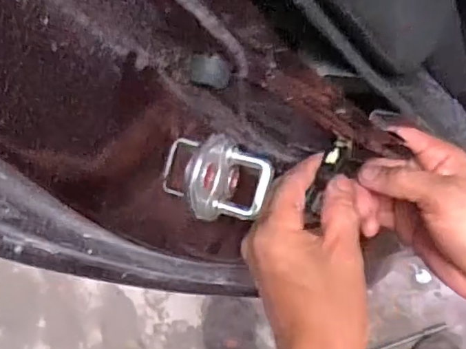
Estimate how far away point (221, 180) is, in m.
0.273
